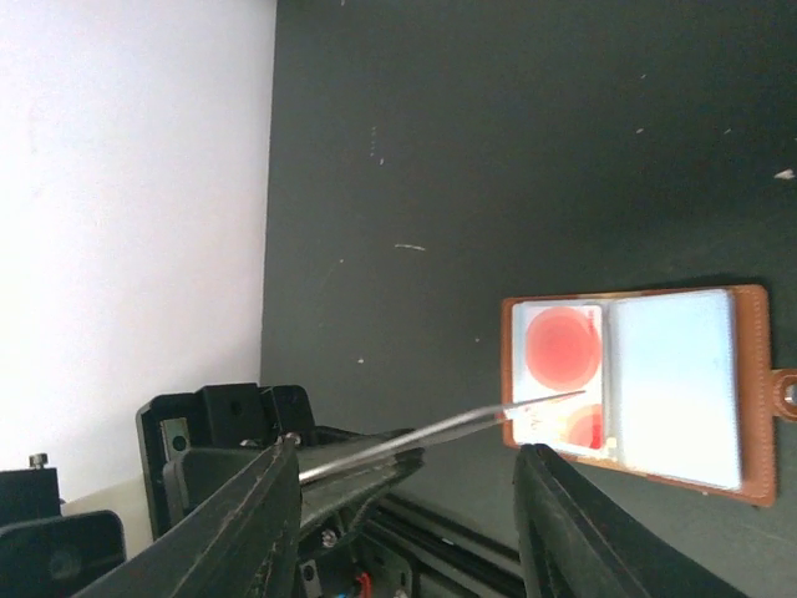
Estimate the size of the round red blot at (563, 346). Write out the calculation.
Real span ~ 5.3 cm
Endpoints: (563, 307), (563, 391)
Span in the image = 391 - 307 = 84 px
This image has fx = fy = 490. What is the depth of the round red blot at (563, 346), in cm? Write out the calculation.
Distance from the camera = focal length * real span / span in the image = 490 * 5.3 / 84 = 30.9 cm
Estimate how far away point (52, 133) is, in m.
0.600
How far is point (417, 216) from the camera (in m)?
0.436
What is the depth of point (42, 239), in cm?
59.2
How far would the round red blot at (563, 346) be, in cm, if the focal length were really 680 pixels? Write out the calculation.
Distance from the camera = focal length * real span / span in the image = 680 * 5.3 / 84 = 42.9 cm
